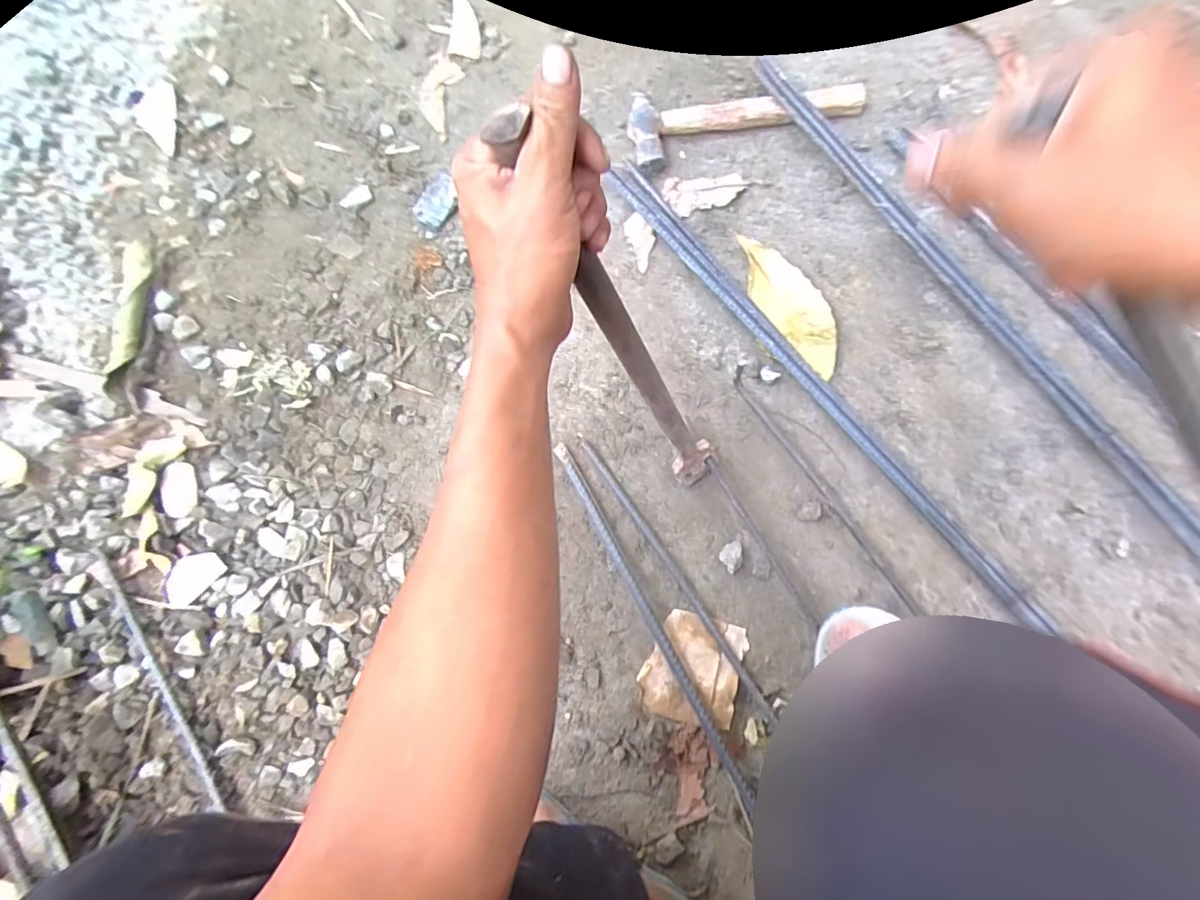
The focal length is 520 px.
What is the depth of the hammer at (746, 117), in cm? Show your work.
Edges: (626, 123), (865, 110)
Actual span parallel to the image plane ≈ 31.0 cm
Span in the image = √((865 − 626)² + (123 − 110)²) = 239 px
Distance from the camera = focal length × actual span / span in the image = 520 × 31.0 / 239 = 67.4 cm
